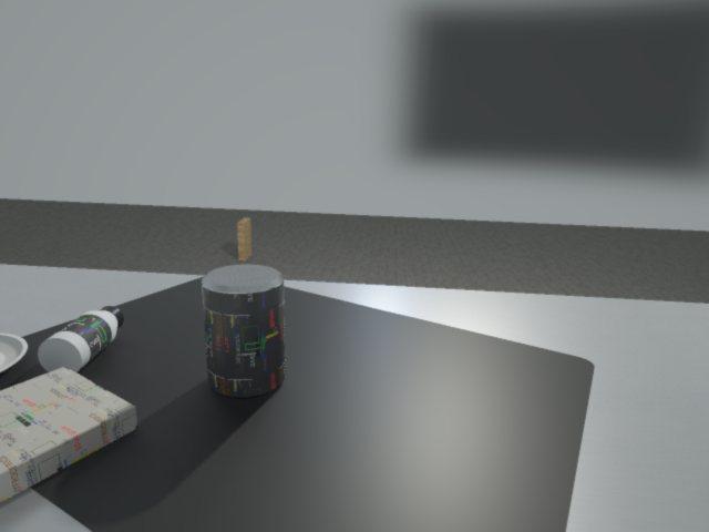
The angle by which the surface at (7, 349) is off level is 20°.
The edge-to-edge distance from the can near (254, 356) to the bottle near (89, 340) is 12.1 centimetres.
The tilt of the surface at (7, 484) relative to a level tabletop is 90°.
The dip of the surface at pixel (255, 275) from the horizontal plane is 0°.
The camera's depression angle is 17°.
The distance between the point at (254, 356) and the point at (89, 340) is 18.3 centimetres.
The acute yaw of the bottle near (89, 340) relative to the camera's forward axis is 0°.
